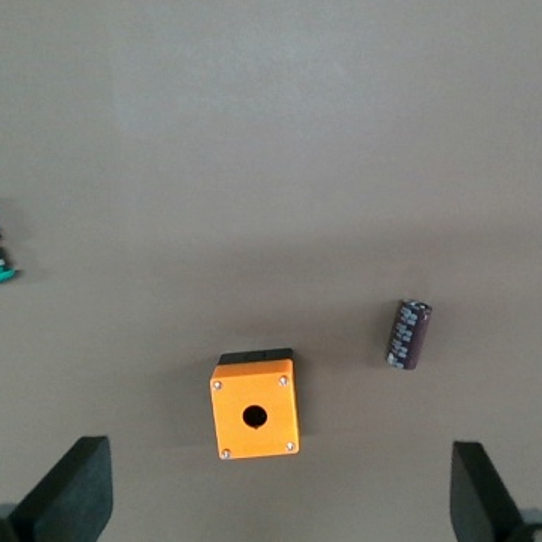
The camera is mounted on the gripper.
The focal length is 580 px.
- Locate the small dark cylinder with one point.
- (407, 334)
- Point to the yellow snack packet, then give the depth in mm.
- I can't answer that: there isn't a yellow snack packet in the photo.
